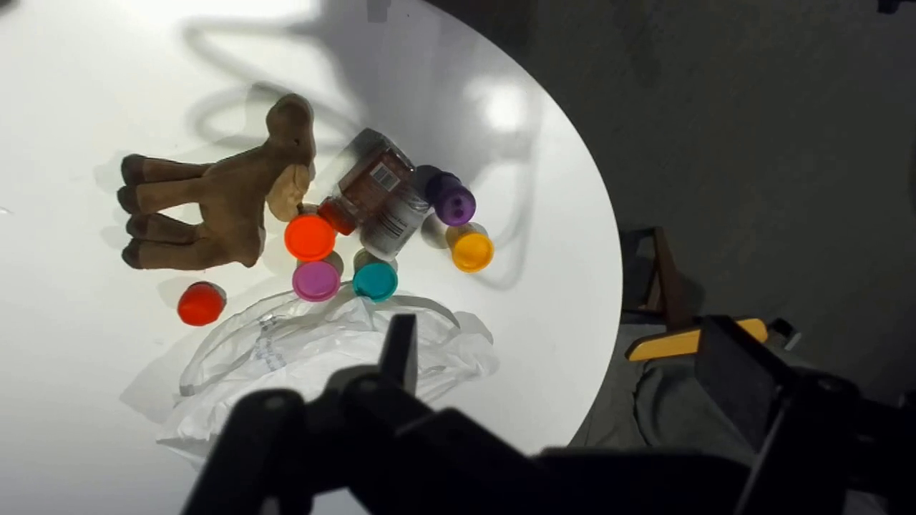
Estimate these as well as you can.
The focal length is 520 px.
The direction the purple lid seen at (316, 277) must move sideways to be horizontally centred in the image is right.
The purple lid seen at (316, 277) reaches the white plastic bag seen at (290, 340) after moving, by the camera's directions, 4cm to the left, 7cm down and 4cm forward.
Sliding the brown plush animal over to the purple lid would move it in the image in this vertical direction: down.
To be in the horizontal centre of the wrist-camera image, the brown plush animal would need to be nudged to the right.
